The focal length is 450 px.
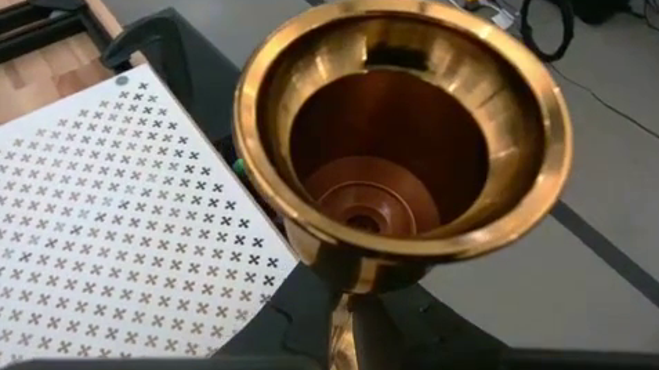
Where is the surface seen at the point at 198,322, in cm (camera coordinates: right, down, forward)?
(-7.4, 7.7, 24.6)

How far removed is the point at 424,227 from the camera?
98 mm

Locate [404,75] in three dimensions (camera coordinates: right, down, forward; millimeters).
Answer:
(15, -22, 93)

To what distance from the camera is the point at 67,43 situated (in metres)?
0.544

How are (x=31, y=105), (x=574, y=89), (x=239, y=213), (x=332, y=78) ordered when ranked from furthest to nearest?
(x=574, y=89) → (x=31, y=105) → (x=239, y=213) → (x=332, y=78)

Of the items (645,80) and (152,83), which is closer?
(152,83)

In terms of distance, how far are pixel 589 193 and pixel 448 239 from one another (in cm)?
168.9

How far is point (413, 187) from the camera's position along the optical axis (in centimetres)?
10.1

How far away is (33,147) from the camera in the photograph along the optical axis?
0.297 meters

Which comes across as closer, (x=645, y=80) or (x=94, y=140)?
(x=94, y=140)

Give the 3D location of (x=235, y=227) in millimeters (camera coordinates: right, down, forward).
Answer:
(-59, 26, 277)

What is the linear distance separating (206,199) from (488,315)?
3.873ft

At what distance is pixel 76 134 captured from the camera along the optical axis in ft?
1.000

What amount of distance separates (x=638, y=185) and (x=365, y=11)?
5.905ft

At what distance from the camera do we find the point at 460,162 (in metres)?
0.093

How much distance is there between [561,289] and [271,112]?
1471 millimetres

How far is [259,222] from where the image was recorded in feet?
0.916

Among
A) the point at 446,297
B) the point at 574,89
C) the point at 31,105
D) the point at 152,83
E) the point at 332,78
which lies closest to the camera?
the point at 332,78

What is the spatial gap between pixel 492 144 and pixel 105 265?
0.244m

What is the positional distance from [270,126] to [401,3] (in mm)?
34

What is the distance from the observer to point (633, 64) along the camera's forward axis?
1.900 m

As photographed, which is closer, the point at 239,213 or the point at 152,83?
the point at 239,213

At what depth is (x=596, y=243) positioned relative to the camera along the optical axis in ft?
4.717
